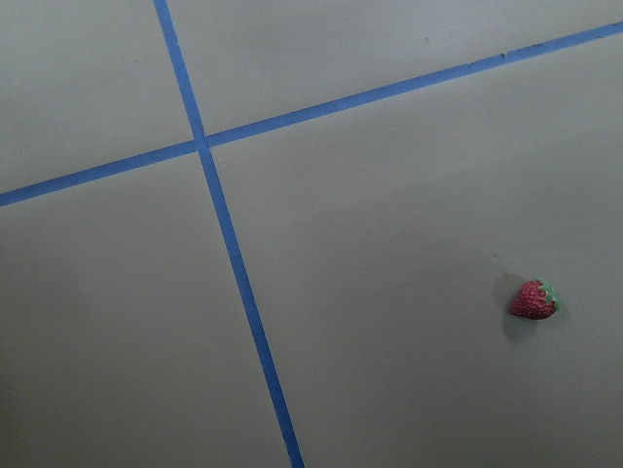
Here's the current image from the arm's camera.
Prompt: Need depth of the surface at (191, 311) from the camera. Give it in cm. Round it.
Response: It's 36 cm away.

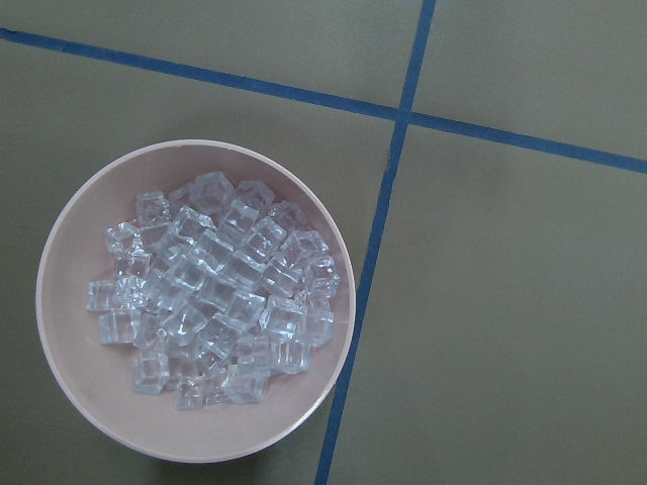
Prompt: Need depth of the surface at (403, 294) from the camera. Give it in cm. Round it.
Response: It's 38 cm away.

